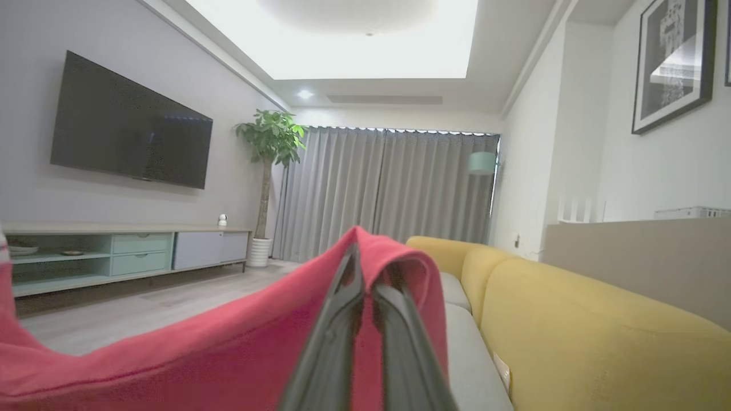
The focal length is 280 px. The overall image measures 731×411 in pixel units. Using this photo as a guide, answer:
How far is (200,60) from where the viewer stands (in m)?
2.681

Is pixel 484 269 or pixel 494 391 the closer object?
pixel 494 391

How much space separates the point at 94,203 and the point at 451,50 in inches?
126.03

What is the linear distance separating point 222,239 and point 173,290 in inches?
26.16

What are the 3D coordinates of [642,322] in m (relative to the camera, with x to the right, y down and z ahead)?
(0.513, 0.174, 0.500)

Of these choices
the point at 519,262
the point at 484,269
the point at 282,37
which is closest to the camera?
the point at 519,262

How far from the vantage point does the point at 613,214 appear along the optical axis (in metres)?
1.449

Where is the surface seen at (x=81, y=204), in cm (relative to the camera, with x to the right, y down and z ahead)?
(-201.8, -17.5, 192.8)

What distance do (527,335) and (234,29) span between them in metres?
3.422

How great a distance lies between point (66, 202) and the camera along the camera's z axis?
72.19 inches

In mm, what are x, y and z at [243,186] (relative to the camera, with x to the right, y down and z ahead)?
(-1518, -518, 3494)

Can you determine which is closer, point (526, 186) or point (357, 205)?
point (526, 186)

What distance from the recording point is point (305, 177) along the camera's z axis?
13.818ft

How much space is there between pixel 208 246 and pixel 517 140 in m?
3.079

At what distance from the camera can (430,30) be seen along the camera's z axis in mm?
2382

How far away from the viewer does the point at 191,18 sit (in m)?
2.471

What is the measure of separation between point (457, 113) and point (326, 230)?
2.404 meters

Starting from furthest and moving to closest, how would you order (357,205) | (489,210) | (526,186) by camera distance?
(357,205), (489,210), (526,186)

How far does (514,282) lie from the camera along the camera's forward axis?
1.116 meters

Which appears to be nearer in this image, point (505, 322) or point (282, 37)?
point (505, 322)

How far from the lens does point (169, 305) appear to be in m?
1.955

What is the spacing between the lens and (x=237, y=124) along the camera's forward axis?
325.5cm

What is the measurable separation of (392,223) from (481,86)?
193.2cm
